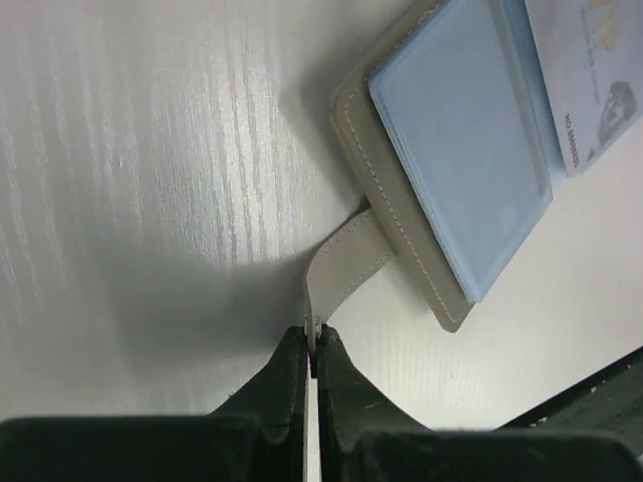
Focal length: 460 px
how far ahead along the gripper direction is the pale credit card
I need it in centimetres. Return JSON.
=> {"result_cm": 8.6}
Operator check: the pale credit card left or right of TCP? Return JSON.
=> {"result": "right"}
